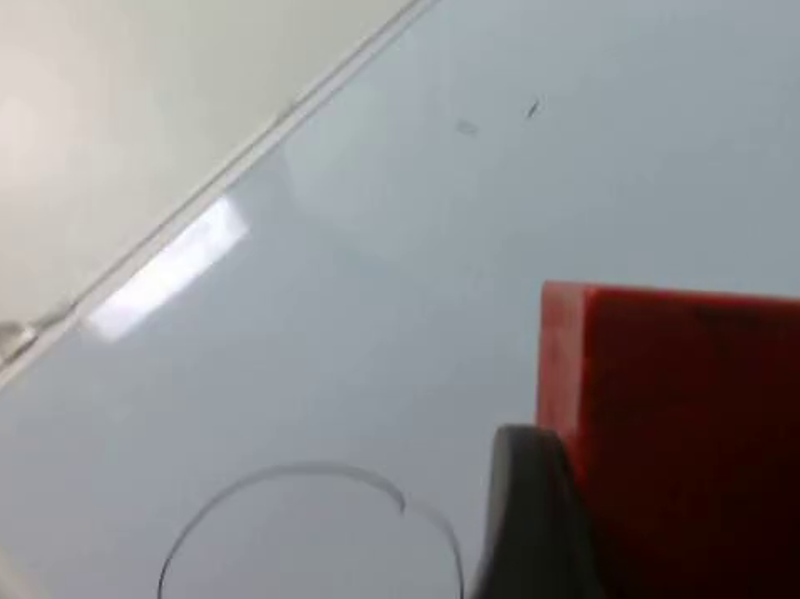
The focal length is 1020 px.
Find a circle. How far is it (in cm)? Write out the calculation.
Position in the image: (300, 532)
Opposite edges: (183, 530), (451, 530)
Apparent size = 451 - 183 = 268 px
Actual size ≈ 12.4 cm
Depth = focal length × actual size / apparent size = 1020 × 12.4 / 268 = 47.2 cm
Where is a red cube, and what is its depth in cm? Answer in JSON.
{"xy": [738, 417], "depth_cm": 10.1}
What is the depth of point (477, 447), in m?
0.488
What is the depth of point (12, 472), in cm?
49.7
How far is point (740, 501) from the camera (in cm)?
10.1
